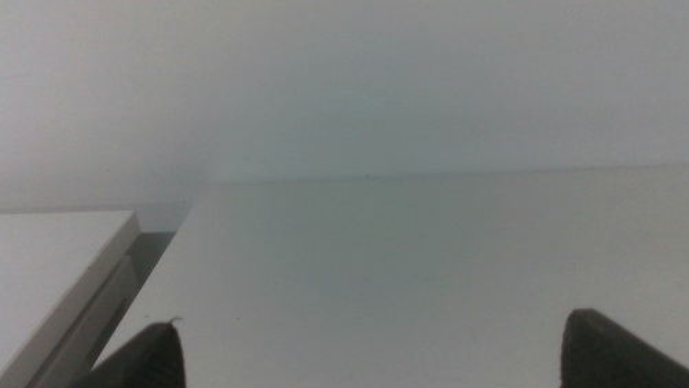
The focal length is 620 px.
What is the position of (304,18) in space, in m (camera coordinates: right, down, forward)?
(-0.037, -0.162, 0.579)

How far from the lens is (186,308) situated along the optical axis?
0.463 meters

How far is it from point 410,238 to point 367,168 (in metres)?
0.134

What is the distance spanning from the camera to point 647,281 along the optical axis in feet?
1.484

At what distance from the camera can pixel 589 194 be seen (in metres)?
0.584

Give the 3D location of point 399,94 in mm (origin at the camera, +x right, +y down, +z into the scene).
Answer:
(53, -97, 606)

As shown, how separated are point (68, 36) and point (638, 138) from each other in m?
0.560

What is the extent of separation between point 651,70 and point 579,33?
0.260 feet

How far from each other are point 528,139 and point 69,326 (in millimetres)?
447

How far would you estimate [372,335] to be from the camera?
41.8cm

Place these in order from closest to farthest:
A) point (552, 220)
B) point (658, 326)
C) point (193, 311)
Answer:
1. point (658, 326)
2. point (193, 311)
3. point (552, 220)

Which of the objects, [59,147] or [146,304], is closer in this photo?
[146,304]

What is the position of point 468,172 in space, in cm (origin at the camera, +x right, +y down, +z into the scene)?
(12.8, -2.2, 64.1)

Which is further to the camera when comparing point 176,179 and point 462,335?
point 176,179

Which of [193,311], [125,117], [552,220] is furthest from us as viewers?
[125,117]

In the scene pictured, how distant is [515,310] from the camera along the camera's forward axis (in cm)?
43.1

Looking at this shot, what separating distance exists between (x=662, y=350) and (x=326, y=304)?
0.725 ft

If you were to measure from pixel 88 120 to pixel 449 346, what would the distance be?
43.9 cm

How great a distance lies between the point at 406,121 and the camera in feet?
2.031

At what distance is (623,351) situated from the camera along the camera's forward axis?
0.096 meters

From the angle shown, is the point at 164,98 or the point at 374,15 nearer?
the point at 374,15

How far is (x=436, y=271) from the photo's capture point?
481mm

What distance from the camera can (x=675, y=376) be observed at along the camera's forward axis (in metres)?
0.088
